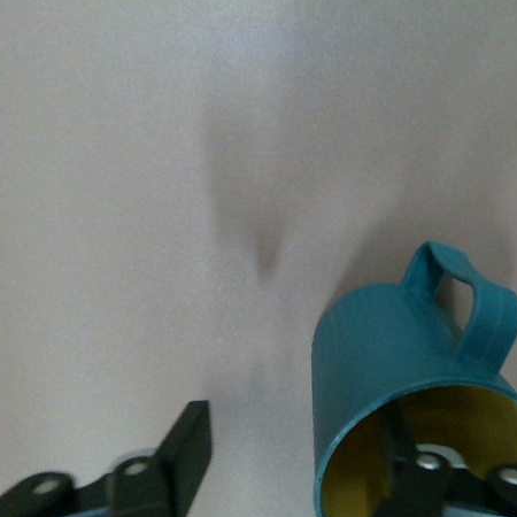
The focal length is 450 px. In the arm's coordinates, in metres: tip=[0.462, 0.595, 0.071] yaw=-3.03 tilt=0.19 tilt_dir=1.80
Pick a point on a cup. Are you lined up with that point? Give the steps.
Cup: pixel (401, 345)
Going straight down, the gripper lands at: (298, 335)
Gap right in the picture ≈ 0.038 m
Gap up in the picture ≈ 0.030 m (measured in the arm's xy plane; from this camera angle, the point appears below the landing spot)
Picture right, in the arm's axes = (cos(yaw), sin(yaw)) = (cos(-3.03), sin(-3.03)) = (-0.994, -0.111)
Picture up, in the arm's axes = (-sin(yaw), cos(yaw)) = (0.111, -0.994)
Move = gap right · picture right + gap up · picture up = 0.038 · (-0.994, -0.111) + 0.030 · (0.111, -0.994) = (-0.034, -0.034) m
Goal = tip + move = (0.462, 0.595) + (-0.034, -0.034) = (0.428, 0.561) m
Distance to move = √((-0.034)² + (-0.034)²) = 0.048 m
Lined up (within 0.02 m)? 0.048 ≥ 0.02, so no
